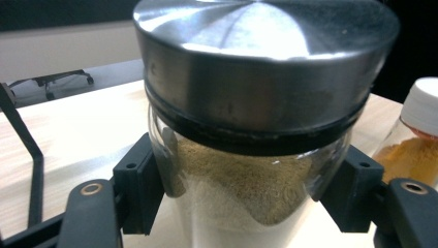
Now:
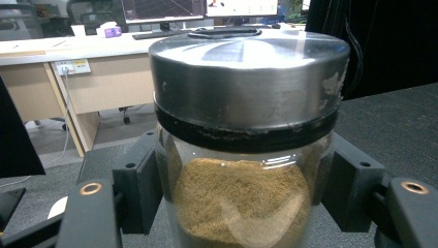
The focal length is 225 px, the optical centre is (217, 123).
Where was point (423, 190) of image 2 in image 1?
on the gripper
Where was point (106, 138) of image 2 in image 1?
hidden
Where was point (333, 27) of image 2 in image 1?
out of view
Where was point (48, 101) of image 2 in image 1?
out of view
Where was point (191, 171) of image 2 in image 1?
moved
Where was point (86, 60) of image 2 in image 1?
out of view
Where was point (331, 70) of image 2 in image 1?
on the gripper
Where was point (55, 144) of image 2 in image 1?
out of view
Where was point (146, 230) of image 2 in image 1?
on the gripper
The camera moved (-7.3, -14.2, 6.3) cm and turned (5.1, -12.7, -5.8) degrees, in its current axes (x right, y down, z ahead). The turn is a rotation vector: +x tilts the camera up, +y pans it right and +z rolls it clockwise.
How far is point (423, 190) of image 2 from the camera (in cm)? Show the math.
Same point in image 1: it moves with the camera, so can't triangulate
Depth ≈ 6.2 cm
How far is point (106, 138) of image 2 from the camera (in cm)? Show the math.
Same point in image 1: hidden, so can't triangulate
Depth ≈ 180.3 cm
